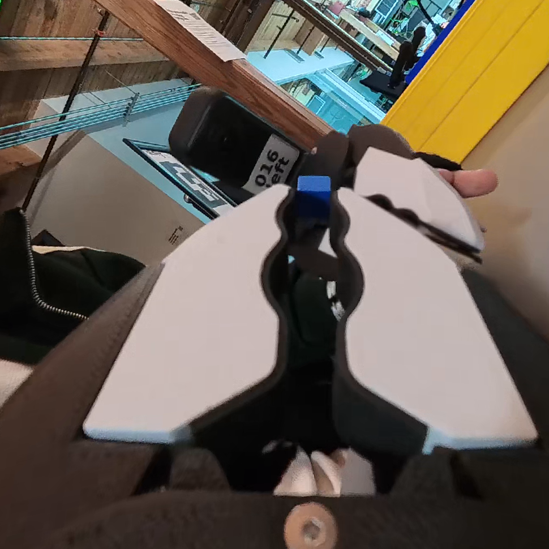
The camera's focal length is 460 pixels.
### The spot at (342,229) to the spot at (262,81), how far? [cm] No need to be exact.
206 cm.

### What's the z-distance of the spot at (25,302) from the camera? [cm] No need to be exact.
40 cm.

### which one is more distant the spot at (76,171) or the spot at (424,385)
The spot at (76,171).

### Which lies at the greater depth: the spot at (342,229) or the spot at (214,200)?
The spot at (214,200).

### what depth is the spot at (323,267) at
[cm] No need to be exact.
24 cm.

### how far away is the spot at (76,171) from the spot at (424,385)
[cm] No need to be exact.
504 cm.

